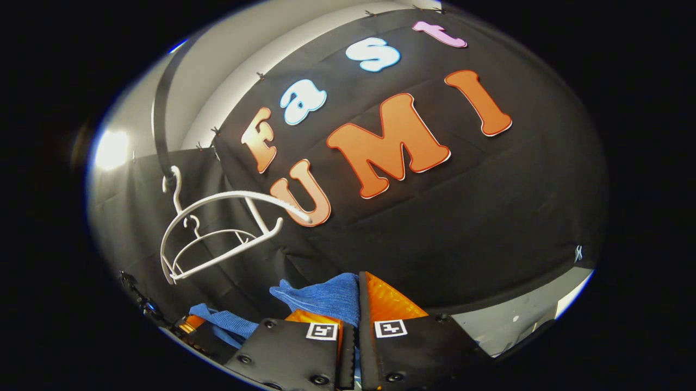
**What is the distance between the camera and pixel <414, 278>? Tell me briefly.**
The depth is 77.0 cm.

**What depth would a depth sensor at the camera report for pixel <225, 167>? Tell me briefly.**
Maybe 93.3 cm.

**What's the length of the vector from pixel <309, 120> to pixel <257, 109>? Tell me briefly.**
~37.6 cm

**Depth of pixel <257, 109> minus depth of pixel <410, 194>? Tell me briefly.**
The gap is 9.9 cm.

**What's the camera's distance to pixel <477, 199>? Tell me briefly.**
About 55.0 cm from the camera.

